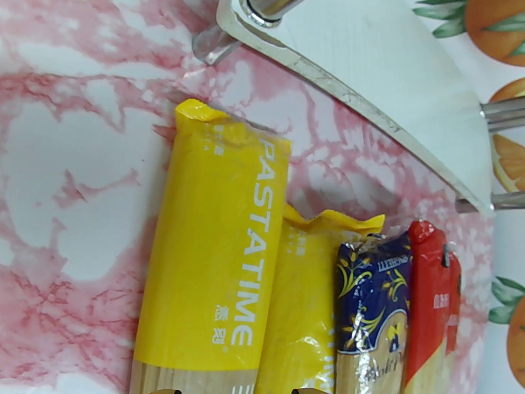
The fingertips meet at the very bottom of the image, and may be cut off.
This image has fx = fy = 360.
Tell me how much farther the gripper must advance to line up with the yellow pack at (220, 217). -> 12.0cm.
